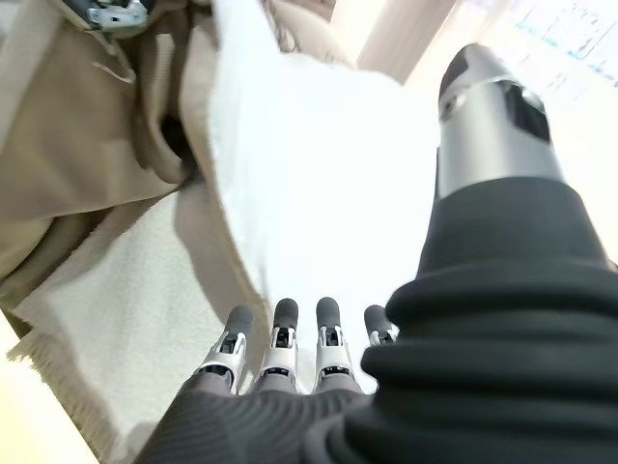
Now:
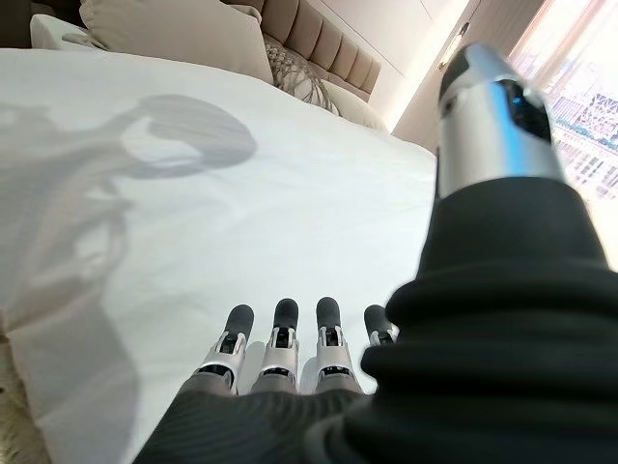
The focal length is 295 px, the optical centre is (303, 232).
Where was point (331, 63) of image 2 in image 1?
out of view
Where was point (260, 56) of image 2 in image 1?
out of view
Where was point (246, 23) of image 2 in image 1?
out of view
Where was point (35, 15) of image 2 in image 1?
out of view
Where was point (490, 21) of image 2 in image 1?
out of view
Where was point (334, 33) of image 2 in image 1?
out of view
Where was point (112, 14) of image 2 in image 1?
out of view
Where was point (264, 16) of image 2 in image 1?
out of view
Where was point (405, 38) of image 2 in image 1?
out of view
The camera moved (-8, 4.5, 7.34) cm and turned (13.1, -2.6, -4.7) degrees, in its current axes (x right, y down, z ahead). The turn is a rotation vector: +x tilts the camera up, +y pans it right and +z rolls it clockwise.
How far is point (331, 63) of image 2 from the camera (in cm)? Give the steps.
Match in image 1: out of view, so can't triangulate
Depth by eye ≈ 160.1 cm
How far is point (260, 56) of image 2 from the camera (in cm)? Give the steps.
Match in image 1: out of view, so can't triangulate
Depth by eye ≈ 102.3 cm
